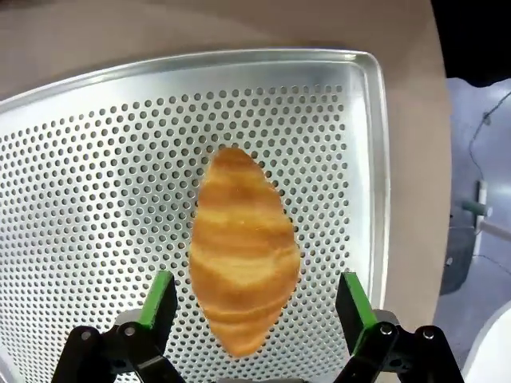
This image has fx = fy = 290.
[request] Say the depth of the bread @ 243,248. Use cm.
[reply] 15.3 centimeters
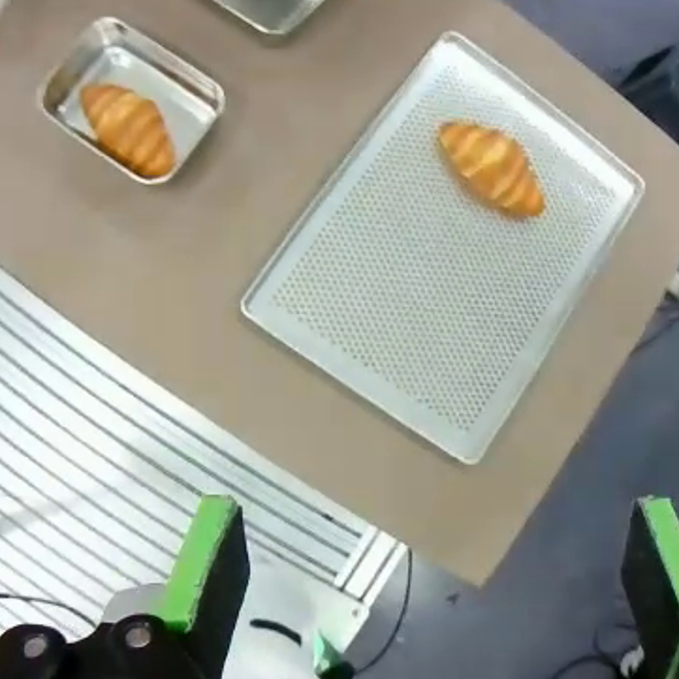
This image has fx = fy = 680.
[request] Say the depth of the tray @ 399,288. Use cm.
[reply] 73.2 centimeters
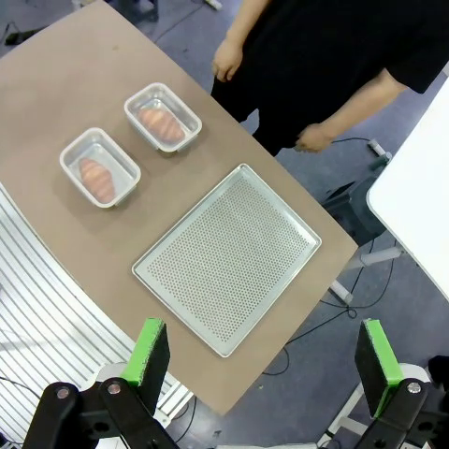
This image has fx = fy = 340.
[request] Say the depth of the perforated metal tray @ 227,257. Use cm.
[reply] 82.7 centimeters
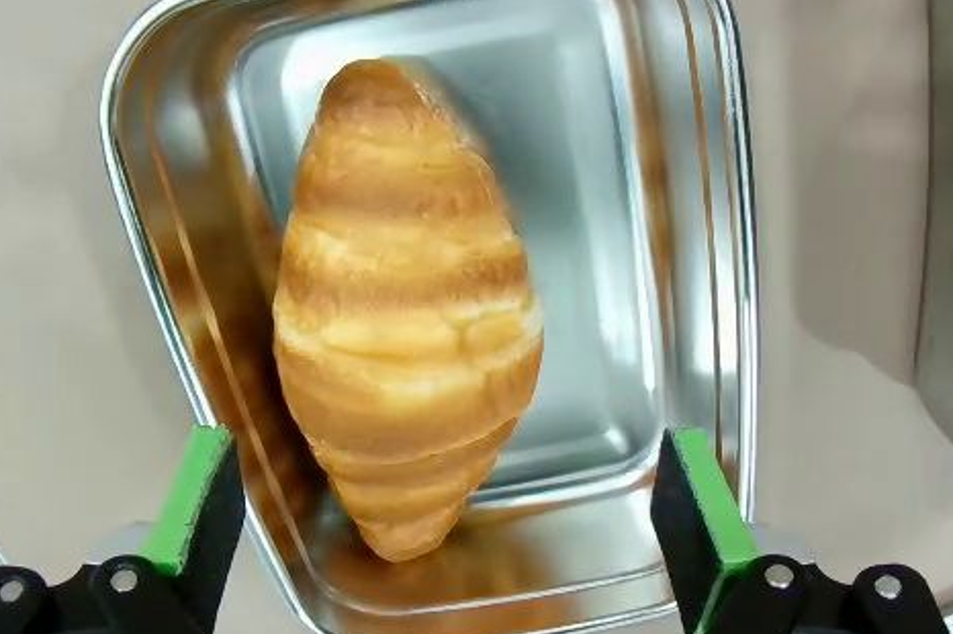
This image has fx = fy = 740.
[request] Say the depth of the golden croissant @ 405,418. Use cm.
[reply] 17.1 centimeters
